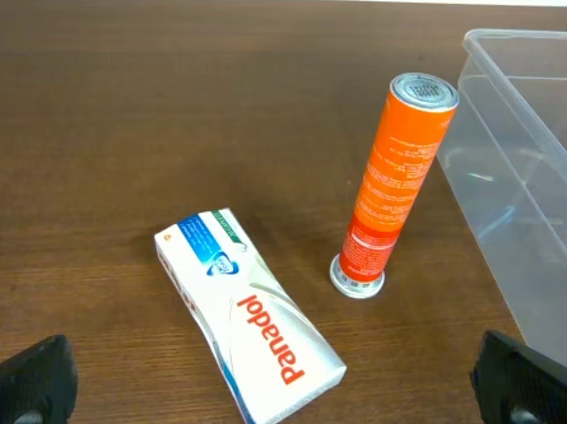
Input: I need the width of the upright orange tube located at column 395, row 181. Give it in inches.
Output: About 1.0 inches, judging by the image.
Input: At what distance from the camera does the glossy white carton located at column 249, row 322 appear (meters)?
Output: That's 0.207 meters.
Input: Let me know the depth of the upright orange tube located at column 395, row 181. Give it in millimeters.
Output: 185 millimeters, roughly.
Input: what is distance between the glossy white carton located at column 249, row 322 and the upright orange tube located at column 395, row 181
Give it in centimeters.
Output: It's about 9.9 centimeters.
